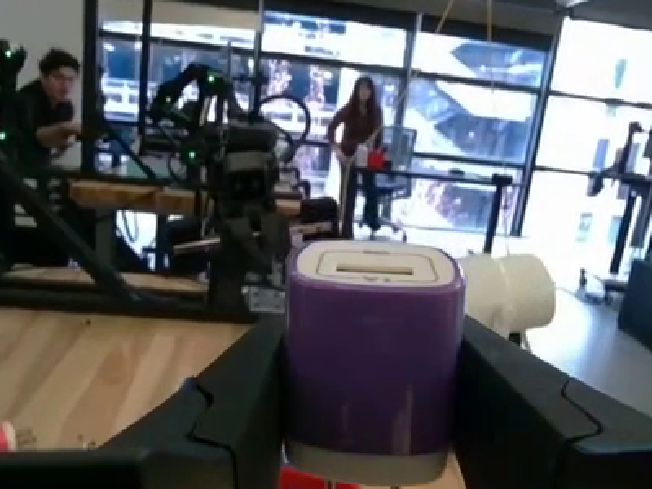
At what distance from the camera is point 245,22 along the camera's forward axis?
168.85 inches

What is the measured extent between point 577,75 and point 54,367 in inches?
190.65

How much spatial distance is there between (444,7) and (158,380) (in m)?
4.474

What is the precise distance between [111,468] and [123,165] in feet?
7.015

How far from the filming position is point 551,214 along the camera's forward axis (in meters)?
4.677

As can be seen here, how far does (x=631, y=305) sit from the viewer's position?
10.587ft

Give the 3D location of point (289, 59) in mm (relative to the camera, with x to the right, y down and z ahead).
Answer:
(-305, -1535, 4438)

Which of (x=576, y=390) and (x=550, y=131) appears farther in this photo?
(x=550, y=131)

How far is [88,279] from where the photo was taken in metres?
0.803

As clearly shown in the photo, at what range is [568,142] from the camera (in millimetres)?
4578

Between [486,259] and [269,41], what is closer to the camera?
[486,259]

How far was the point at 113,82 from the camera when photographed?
358.3 centimetres

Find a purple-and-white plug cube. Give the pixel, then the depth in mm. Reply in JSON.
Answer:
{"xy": [372, 359], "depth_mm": 85}

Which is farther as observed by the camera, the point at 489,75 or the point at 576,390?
the point at 489,75

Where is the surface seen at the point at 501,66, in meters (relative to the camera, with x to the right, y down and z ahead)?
(1.473, -1.501, 4.500)

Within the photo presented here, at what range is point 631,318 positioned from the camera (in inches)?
126.43

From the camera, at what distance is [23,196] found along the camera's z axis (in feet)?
2.234

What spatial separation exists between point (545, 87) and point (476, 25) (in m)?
0.777
